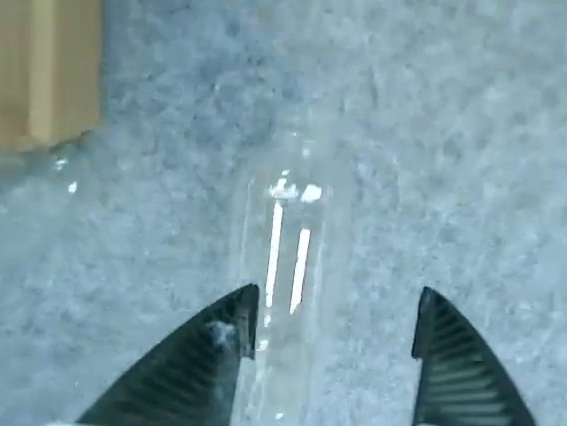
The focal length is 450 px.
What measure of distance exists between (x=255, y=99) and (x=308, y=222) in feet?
0.172

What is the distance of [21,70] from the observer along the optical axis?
0.165 m

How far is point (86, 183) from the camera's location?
17.9 cm

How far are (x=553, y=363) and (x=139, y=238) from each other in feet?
0.629

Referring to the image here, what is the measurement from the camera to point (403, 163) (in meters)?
0.174

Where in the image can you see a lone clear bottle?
(291, 244)

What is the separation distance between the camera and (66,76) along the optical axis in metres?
0.137

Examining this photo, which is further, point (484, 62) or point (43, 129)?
point (484, 62)

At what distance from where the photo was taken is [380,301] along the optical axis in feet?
0.632

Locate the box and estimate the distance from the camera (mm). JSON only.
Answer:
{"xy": [34, 61], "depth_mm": 125}

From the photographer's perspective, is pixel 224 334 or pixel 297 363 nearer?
pixel 224 334

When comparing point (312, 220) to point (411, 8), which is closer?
point (411, 8)

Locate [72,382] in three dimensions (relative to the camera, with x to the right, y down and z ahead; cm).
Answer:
(-9.6, 7.7, 20.9)

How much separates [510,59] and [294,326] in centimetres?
13.6

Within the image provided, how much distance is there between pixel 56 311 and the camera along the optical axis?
0.197 metres

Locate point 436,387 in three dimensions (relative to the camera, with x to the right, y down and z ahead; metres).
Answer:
(0.030, 0.034, 0.087)

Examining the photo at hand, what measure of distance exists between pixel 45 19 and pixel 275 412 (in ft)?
0.596

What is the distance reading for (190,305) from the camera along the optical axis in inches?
7.68

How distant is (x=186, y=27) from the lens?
161 millimetres
